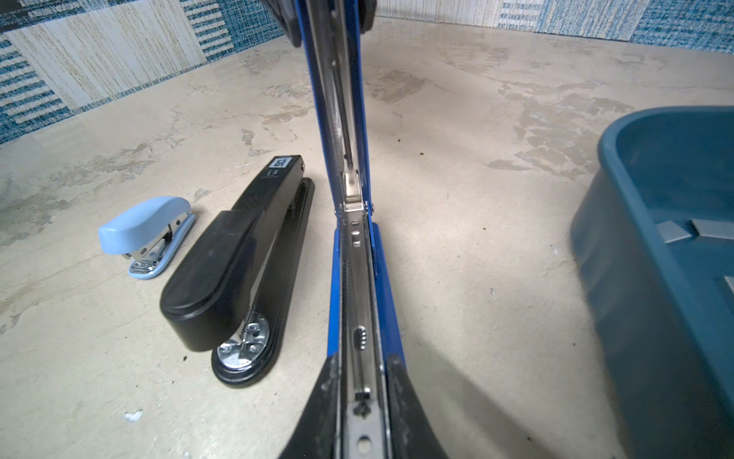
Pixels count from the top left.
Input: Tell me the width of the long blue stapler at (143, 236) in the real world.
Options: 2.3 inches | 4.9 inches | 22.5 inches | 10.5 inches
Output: 2.3 inches
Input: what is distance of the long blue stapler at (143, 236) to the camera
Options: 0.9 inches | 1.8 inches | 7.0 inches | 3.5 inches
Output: 7.0 inches
